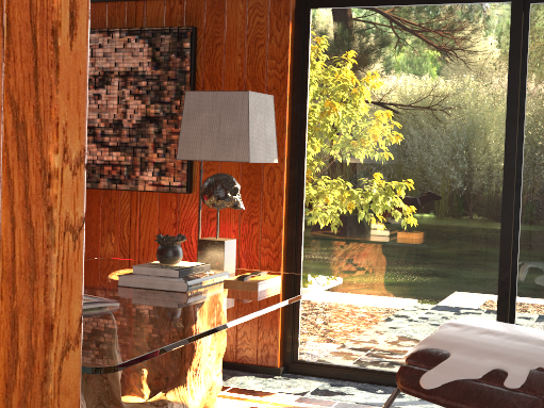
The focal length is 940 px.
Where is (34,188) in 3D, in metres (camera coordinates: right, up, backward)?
(-0.24, 0.02, -0.94)

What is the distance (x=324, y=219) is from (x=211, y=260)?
1145 millimetres

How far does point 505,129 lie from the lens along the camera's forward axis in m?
4.48

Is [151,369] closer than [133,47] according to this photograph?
Yes

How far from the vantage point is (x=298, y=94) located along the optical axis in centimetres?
481

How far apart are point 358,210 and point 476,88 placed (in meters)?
0.82

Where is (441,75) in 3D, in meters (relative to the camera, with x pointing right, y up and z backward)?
(0.81, 0.62, -4.58)

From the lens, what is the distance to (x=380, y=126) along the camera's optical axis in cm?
469

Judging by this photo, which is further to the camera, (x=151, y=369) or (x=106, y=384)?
(x=151, y=369)

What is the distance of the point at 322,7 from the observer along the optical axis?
477cm

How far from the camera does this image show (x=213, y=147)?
368cm

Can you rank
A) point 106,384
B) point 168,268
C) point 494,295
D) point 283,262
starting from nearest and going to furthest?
1. point 106,384
2. point 168,268
3. point 494,295
4. point 283,262

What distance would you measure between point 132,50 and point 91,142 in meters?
0.55

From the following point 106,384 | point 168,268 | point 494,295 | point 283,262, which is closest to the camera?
point 106,384

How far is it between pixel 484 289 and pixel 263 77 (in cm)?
151

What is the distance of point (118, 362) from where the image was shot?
7.07ft

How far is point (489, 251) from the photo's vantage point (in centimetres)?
453

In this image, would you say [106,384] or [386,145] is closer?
[106,384]

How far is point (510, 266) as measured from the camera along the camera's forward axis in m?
4.49

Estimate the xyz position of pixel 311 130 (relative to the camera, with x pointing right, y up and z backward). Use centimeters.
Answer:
(20, 37, -482)

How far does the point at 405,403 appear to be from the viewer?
4.40 metres

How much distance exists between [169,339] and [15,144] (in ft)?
5.24

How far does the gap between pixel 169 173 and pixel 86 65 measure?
155 inches
